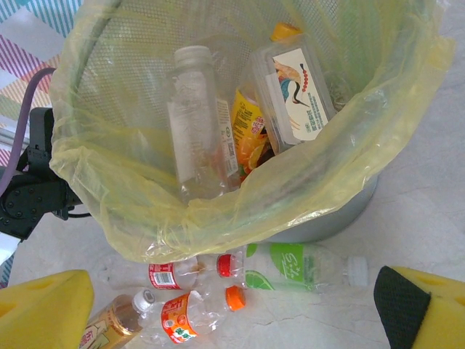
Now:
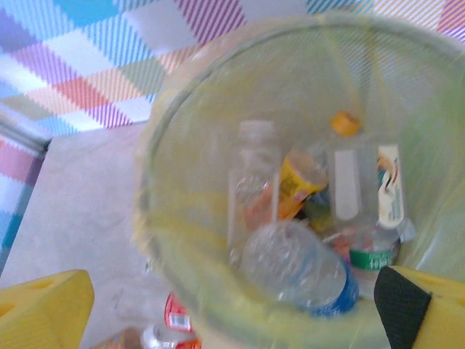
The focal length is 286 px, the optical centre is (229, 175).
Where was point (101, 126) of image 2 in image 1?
hidden
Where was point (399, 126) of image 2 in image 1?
[334, 16]
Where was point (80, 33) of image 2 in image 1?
[24, 9]
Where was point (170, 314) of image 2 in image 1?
[154, 274]
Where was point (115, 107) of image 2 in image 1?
hidden
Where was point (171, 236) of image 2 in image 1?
[85, 154]
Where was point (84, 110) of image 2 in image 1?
hidden
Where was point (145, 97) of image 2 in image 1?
hidden
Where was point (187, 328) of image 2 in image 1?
[173, 284]
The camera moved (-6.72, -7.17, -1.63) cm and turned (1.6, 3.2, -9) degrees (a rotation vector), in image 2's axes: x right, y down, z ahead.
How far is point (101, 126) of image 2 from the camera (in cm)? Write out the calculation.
In image 1: hidden, so can't triangulate
Depth by eye ≈ 72.8 cm
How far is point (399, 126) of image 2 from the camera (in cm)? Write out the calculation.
In image 1: (334, 16)
Lens distortion: small
Without the rotation = (334, 16) rotated by (-1.6, -3.2, 9) degrees = (337, 46)
Shift in y = 46 - 126 = -80 px
Pixels from centre = 46 - 175 = -129 px
Depth = (focal length × move down - pixels from centre × move ahead) / shift = (286 × (-7.17) - (-129) × (-1.63)) / (-80) = (-2050.62 - 210.27) / (-80) = -2260.89 / (-80) = 28.3 cm
